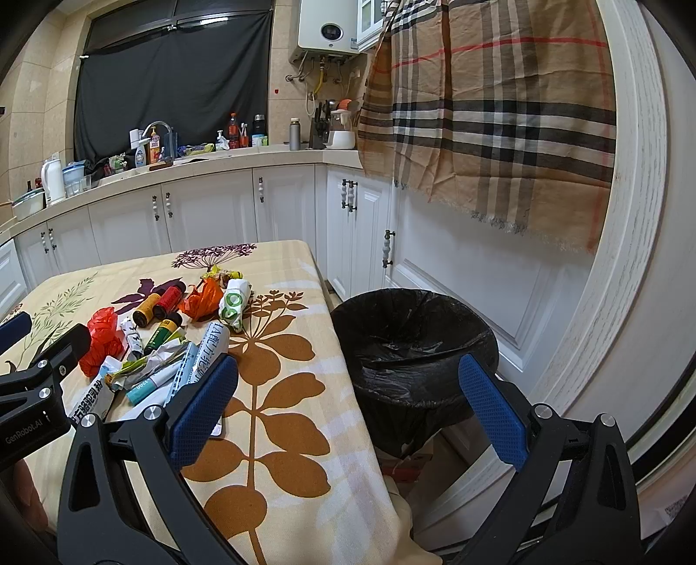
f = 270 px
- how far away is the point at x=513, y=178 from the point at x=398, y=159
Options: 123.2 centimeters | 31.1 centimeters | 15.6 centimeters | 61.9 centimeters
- 31.1 centimeters
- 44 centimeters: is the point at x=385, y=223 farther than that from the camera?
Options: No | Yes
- Yes
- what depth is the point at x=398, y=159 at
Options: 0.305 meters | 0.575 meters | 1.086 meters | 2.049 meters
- 0.575 meters
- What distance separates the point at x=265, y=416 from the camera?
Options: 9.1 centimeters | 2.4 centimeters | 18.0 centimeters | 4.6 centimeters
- 18.0 centimeters
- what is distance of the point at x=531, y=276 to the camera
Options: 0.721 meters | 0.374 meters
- 0.374 meters
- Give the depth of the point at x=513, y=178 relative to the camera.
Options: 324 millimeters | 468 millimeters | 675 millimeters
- 324 millimeters
